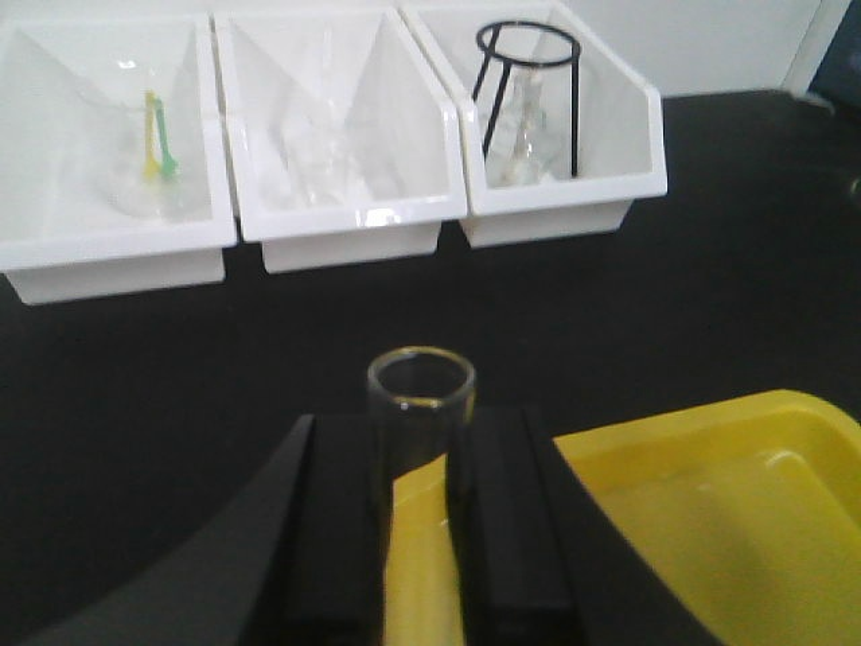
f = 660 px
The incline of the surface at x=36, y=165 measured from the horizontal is 88 deg.
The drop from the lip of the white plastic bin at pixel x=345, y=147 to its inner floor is 10 cm.
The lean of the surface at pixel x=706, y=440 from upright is 17 deg.
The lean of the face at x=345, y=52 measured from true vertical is 3 deg.
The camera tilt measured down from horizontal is 46 deg.
